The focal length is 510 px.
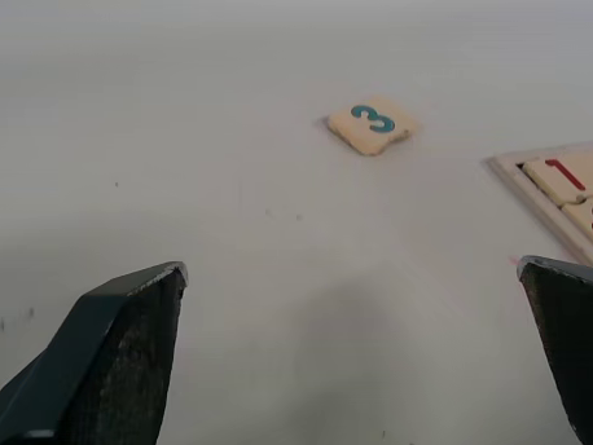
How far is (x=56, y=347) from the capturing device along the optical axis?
0.07 meters

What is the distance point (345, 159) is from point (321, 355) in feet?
0.30

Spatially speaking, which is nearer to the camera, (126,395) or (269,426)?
(126,395)

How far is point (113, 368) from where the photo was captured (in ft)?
0.22

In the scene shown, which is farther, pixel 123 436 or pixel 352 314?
pixel 352 314

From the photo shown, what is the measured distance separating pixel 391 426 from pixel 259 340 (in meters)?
0.04

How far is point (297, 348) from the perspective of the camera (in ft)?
0.47

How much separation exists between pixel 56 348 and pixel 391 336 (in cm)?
10.6

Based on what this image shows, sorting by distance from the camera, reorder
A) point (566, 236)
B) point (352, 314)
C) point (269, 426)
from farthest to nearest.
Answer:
point (566, 236), point (352, 314), point (269, 426)

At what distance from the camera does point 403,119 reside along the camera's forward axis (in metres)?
0.23

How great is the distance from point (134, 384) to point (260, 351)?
67 mm

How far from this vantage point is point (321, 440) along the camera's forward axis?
4.87 inches

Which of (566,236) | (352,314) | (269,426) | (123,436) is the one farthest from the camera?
(566,236)

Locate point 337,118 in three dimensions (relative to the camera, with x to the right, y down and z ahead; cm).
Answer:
(1.8, -4.6, 22.5)

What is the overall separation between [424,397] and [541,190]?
0.408 ft

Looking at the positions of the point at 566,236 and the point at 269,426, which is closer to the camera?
the point at 269,426

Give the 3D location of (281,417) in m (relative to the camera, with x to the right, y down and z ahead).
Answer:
(-0.004, 0.048, 0.125)

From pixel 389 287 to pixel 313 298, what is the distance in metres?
0.03

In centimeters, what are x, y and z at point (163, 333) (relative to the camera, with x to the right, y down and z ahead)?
(-2.3, 1.9, 8.8)

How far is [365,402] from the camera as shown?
0.13 m

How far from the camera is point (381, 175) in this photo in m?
0.21

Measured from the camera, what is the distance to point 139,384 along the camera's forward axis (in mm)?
75

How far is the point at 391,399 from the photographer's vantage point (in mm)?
136
